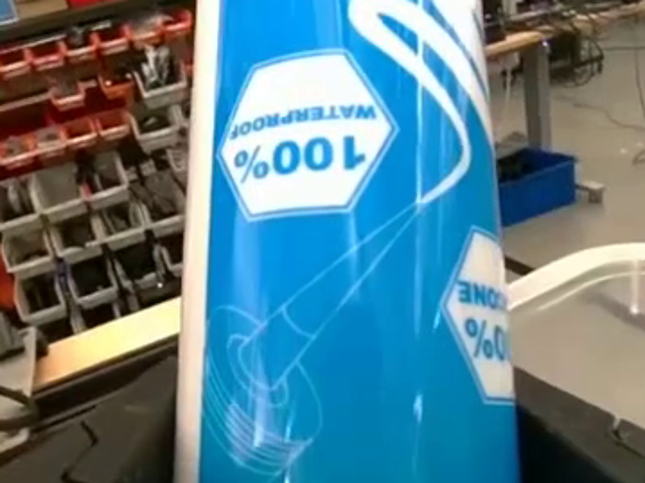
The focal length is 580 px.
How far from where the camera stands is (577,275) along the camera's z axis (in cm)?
17.7

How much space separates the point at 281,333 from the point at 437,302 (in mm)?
20

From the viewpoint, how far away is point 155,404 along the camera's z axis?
0.07 m

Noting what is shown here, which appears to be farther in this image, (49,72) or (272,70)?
(49,72)

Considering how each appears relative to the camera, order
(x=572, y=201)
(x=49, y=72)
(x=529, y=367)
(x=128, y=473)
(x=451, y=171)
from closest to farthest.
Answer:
1. (x=128, y=473)
2. (x=451, y=171)
3. (x=529, y=367)
4. (x=49, y=72)
5. (x=572, y=201)

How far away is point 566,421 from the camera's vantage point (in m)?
0.08

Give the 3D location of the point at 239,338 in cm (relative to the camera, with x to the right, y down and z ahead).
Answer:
(-1.1, 1.2, 7.2)

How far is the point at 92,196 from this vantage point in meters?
1.84

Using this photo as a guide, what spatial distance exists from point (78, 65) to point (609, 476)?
2.02 metres

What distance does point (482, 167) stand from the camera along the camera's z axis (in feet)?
0.28

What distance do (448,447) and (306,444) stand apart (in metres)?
0.02

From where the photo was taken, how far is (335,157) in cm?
7.7

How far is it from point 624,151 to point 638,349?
3.25 m

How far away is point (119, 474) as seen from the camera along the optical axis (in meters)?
0.06

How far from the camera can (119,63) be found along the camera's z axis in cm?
185.7

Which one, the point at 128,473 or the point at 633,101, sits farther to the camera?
the point at 633,101

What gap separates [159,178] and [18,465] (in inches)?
79.31

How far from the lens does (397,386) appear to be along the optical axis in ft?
0.23

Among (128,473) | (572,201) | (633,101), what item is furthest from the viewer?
(633,101)

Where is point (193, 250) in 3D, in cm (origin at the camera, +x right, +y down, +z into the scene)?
(-1.9, 0.1, 8.2)

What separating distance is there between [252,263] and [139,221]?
1.94 metres

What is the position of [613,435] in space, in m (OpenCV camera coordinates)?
(0.035, 0.023, 0.072)

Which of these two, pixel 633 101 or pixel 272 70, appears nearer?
pixel 272 70
